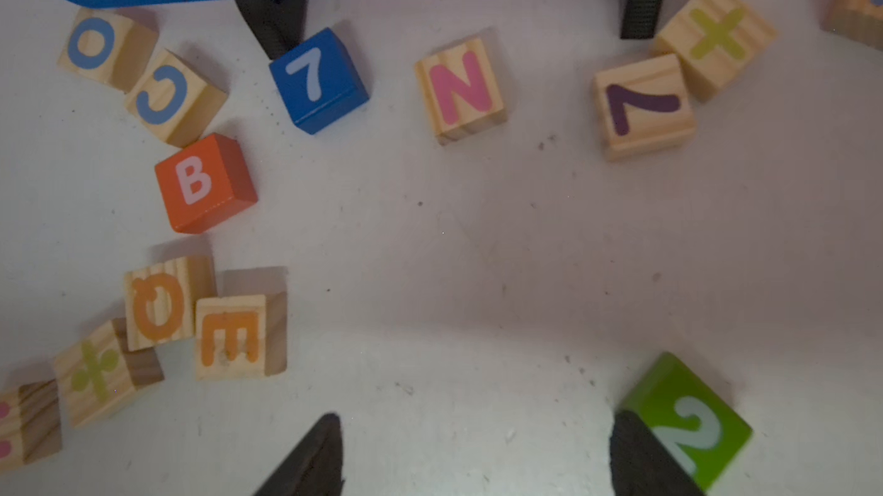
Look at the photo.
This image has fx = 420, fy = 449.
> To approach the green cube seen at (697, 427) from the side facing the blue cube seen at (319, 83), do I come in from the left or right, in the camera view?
left
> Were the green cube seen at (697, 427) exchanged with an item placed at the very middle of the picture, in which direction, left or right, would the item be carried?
right
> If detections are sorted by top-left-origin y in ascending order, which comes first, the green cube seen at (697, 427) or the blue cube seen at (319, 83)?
the blue cube
